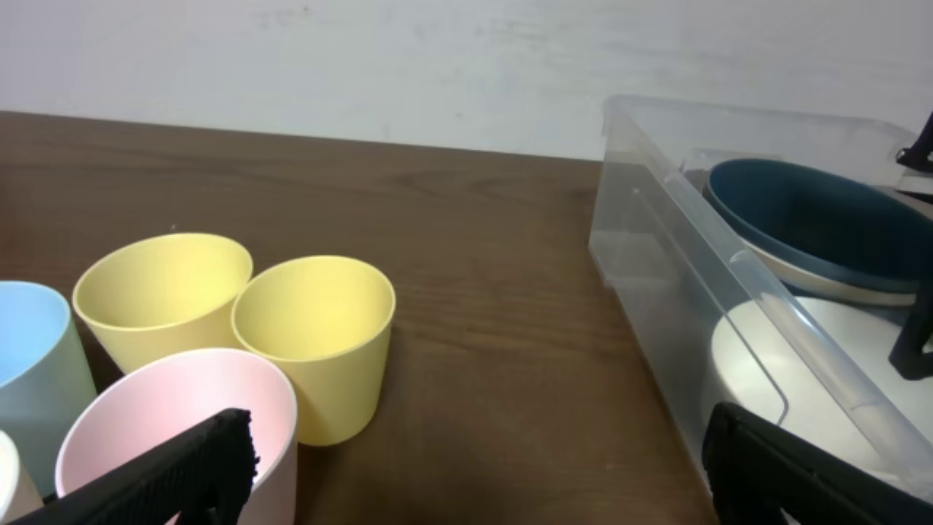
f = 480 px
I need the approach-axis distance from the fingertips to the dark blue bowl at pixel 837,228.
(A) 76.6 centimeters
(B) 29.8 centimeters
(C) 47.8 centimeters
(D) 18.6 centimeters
(B)
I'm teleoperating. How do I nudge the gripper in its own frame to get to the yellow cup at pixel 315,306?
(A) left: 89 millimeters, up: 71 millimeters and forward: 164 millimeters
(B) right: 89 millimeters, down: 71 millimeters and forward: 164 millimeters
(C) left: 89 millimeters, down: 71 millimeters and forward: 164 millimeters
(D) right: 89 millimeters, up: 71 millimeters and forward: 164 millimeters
(C)
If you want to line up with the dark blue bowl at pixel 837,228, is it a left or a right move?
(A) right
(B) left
(A)
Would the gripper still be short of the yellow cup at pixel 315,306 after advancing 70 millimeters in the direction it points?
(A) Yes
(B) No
(A)
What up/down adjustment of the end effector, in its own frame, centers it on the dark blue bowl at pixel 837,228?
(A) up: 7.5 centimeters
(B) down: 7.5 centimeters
(B)
